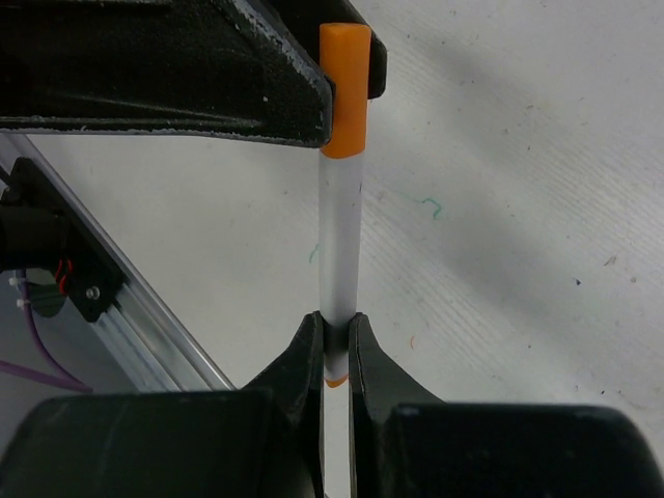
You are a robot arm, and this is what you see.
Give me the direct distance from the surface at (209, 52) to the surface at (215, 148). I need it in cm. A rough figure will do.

29 centimetres

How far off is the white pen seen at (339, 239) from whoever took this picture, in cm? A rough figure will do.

12 centimetres

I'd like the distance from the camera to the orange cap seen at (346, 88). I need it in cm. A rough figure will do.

9 centimetres

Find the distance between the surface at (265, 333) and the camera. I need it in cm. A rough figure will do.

34 centimetres

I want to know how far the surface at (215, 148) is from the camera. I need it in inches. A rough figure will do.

14 inches

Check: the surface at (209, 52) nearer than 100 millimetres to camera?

Yes

